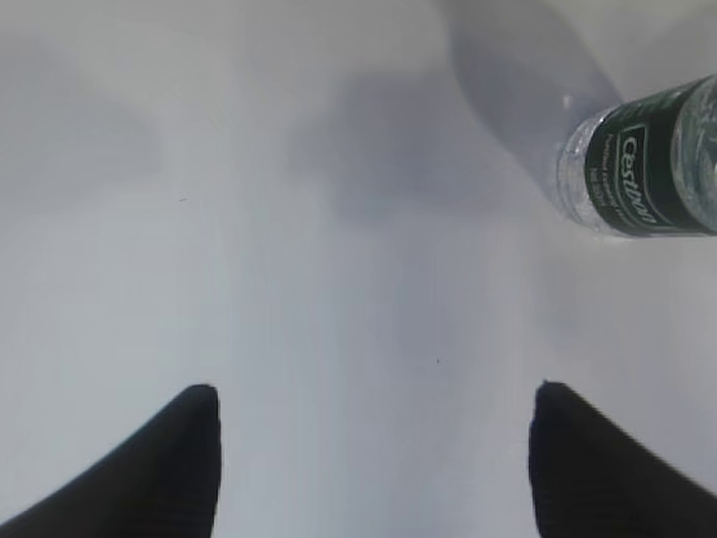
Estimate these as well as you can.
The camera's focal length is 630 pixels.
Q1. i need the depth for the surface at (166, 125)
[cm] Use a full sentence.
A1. The camera sees the surface at (166, 125) at a depth of 25.9 cm.

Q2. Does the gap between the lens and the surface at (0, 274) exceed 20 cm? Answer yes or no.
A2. Yes

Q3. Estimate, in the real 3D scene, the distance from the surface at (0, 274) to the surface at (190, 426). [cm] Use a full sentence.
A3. Taking depth into account, the surface at (0, 274) and the surface at (190, 426) are 18.6 cm apart.

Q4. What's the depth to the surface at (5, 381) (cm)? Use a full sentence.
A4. The depth of the surface at (5, 381) is 25.0 cm.

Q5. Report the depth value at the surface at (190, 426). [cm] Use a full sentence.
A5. Seen from the camera, the surface at (190, 426) lies at a depth of 10.1 cm.

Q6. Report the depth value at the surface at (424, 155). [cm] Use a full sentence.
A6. Along the camera's viewing axis, the surface at (424, 155) is 28.4 cm out.

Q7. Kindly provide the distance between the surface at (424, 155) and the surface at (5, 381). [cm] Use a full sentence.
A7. distance from the surface at (424, 155) to the surface at (5, 381) is roughly 19.4 cm

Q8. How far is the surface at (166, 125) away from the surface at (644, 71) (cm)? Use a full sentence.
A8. The actual distance between the surface at (166, 125) and the surface at (644, 71) is close to 22.4 cm.

